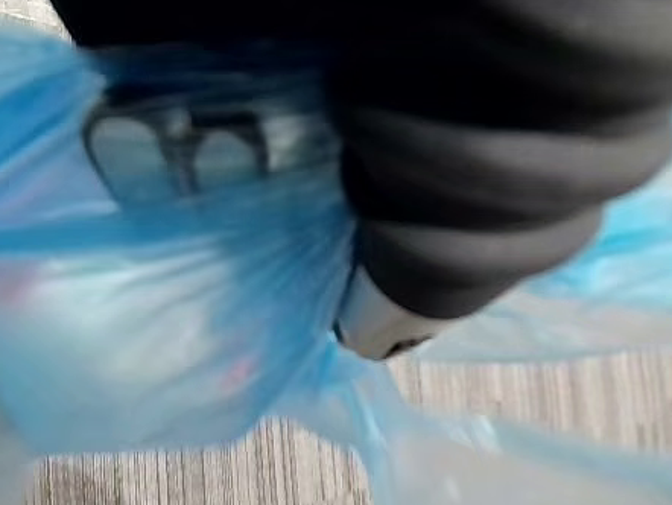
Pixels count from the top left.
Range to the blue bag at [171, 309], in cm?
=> The depth is 11.2cm.
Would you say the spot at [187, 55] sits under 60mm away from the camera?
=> nope
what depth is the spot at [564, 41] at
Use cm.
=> That's 4.8cm.
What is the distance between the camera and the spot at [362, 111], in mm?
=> About 60mm.
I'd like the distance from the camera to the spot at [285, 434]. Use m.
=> Maybe 0.664m.
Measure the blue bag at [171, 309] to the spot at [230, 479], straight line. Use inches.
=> Close to 22.9in.
